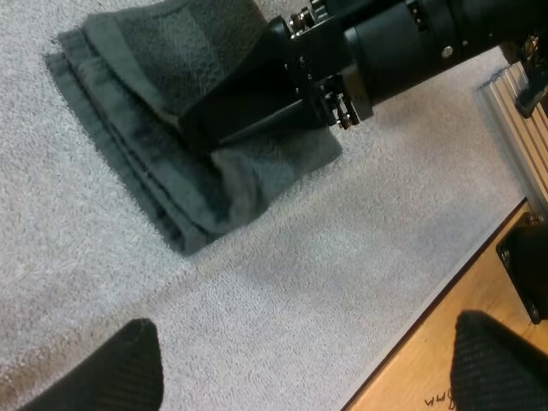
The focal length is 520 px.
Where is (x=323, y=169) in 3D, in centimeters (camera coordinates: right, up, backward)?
(3.0, 3.5, -40.3)

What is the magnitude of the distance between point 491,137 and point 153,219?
382mm

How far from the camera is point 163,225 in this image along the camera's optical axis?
12.50 inches

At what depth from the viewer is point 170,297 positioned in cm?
31.2

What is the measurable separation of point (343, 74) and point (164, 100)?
0.136 metres

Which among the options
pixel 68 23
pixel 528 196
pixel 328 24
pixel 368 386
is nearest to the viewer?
pixel 328 24

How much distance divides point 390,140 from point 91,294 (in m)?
0.279

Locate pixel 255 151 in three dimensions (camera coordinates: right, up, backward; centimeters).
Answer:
(-1.9, 4.1, -33.9)

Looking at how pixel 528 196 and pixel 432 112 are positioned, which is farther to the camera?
pixel 528 196

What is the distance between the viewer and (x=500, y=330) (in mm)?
86

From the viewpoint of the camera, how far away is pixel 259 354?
0.338 m

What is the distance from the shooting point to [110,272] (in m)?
0.295

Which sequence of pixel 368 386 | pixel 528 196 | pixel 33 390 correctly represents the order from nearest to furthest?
pixel 33 390 < pixel 368 386 < pixel 528 196

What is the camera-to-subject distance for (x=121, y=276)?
298 mm

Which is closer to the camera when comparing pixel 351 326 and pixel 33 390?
pixel 33 390

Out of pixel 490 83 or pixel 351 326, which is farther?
pixel 490 83

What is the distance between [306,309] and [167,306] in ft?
0.339

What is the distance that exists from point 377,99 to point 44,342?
21.1 cm

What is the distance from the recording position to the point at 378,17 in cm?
24.6

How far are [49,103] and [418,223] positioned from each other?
0.990 feet

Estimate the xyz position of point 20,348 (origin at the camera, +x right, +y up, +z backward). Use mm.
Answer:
(-132, -67, -263)

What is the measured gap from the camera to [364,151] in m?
0.432

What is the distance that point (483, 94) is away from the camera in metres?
0.548
